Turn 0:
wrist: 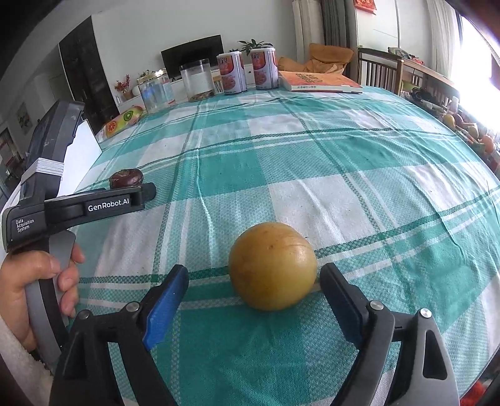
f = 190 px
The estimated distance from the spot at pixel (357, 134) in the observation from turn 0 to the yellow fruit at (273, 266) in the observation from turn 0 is 25 centimetres.
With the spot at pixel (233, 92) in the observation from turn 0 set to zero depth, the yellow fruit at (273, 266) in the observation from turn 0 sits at -35 centimetres.
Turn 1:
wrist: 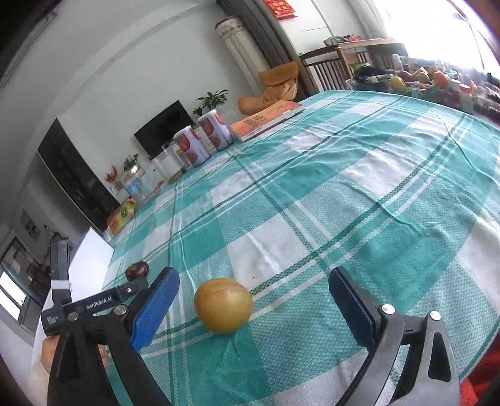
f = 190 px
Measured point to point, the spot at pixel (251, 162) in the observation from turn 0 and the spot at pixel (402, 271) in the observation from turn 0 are 18 centimetres apart.
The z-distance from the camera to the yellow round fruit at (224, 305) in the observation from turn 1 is 13 centimetres.
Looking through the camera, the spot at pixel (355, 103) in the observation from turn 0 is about 32 centimetres away.
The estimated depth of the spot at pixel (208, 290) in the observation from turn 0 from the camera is 12 centimetres.
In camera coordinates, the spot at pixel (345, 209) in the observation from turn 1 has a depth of 19 centimetres.
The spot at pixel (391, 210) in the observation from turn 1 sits 15 centimetres from the camera.
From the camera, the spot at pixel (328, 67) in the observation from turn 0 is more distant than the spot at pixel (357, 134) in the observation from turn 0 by 118 centimetres.
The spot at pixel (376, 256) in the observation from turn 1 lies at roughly 13 centimetres from the camera.
